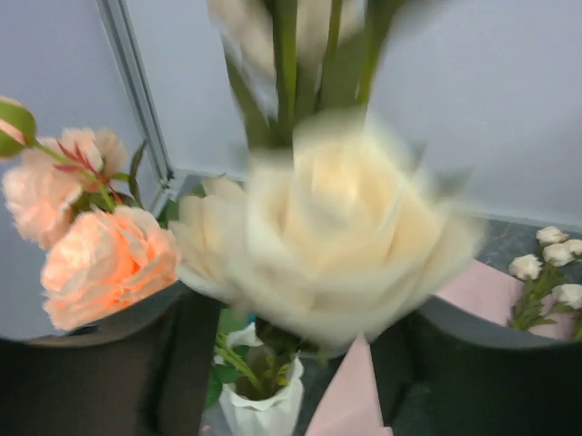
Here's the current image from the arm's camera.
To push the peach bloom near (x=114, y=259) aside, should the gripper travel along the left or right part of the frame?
left
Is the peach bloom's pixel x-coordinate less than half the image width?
yes
